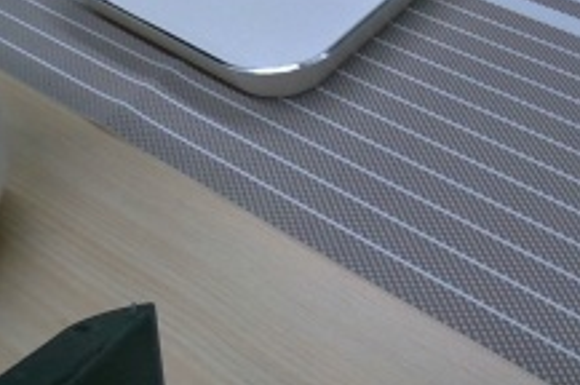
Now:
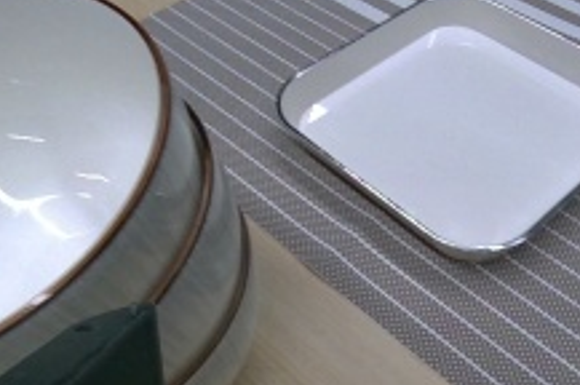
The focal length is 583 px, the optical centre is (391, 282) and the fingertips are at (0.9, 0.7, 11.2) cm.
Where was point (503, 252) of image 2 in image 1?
[312, 82]
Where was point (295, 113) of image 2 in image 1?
out of view
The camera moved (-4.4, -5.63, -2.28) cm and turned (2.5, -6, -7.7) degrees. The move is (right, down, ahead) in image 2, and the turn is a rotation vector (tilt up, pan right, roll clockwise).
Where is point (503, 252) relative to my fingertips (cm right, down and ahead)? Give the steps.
Same point in image 1: (312, 82)
Lens distortion: small
With the camera's turn undone = (312, 82) rotated by (-2.5, 6, 7.7) degrees = (399, 107)
Shift in y = 107 - 252 = -145 px
Pixels from centre = 107 - 282 = -175 px
Depth = (focal length · move down - pixels from centre · move ahead) / shift = (583 · (-5.63) - (-175) · (-2.28)) / (-145) = (-3282.29 - 399) / (-145) = -3681.29 / (-145) = 25.4 cm
Right of the camera = (x - centre x) · depth / focal length = (503 - 391) · 25.4 / 583 = 4.9 cm
Down from the camera = (y - centre y) · depth / focal length = (252 - 282) · 25.4 / 583 = -1.3 cm
Offset = (right, down, depth) - fingertips = (4.9, -1.3, 25.4) - (0.9, 0.7, 11.2) = (4.0, -2.0, 14.2) cm
If I closed now, would that point be between the fingertips? no
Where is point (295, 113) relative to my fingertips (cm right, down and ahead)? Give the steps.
Same point in image 1: out of view, so can't triangulate
Depth by eye ≈ 30.2 cm
Right of the camera = (x - centre x) · depth / focal length = (295 - 391) · 30.2 / 583 = -5.0 cm
Down from the camera = (y - centre y) · depth / focal length = (113 - 282) · 30.2 / 583 = -8.8 cm
Offset = (right, down, depth) - fingertips = (-5.0, -8.8, 30.2) - (0.9, 0.7, 11.2) = (-5.9, -9.5, 19.0) cm
If I closed now, would that point be between the fingertips? no
